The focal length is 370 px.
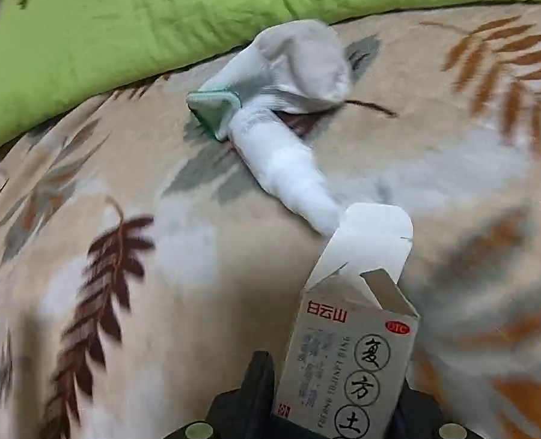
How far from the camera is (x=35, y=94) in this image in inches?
14.26

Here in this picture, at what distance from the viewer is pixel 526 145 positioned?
149 millimetres

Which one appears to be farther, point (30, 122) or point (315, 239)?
point (30, 122)

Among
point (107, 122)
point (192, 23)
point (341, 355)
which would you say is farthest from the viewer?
point (107, 122)

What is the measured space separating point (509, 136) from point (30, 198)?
411 mm

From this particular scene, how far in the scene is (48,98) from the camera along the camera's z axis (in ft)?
1.190

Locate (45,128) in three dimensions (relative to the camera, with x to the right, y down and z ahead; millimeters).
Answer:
(-290, -123, 401)

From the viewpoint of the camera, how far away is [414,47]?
21.8 centimetres

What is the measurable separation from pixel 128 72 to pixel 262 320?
0.297 m

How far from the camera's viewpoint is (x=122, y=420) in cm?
16.3

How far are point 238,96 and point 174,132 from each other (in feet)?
0.313

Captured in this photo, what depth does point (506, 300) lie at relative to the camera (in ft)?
0.392

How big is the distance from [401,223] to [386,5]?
0.687ft

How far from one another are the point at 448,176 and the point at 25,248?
33.4 centimetres

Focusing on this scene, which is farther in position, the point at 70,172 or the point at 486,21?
the point at 70,172

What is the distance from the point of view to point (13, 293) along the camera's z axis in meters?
0.253

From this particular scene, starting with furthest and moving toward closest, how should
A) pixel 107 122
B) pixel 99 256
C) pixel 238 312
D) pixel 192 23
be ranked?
pixel 107 122 > pixel 192 23 > pixel 99 256 > pixel 238 312

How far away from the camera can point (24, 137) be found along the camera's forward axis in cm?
42.7

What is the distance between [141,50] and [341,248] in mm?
297

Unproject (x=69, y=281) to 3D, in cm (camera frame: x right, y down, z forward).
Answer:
(-14.2, 3.8, 22.8)

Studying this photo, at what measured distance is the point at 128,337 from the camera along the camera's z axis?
18.8 centimetres

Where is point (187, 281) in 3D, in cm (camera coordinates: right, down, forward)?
(-4.4, 3.2, 18.9)

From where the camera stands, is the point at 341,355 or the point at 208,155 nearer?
the point at 341,355
